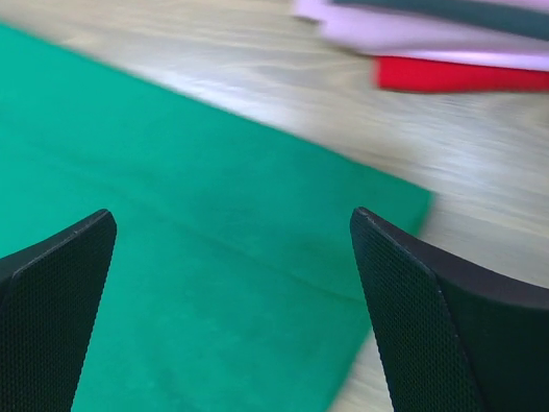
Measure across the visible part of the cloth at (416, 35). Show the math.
True size ~ 12.9 cm
Edges: (295, 2), (542, 70)
Apparent size = sqrt((542 - 295)**2 + (70 - 2)**2) = 256 px
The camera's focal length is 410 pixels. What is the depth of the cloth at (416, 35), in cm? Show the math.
Distance from the camera = focal length * true size / apparent size = 410 * 12.9 / 256 = 20.7 cm
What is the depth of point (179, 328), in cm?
26.6
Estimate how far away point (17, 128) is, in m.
0.313
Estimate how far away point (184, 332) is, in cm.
26.5
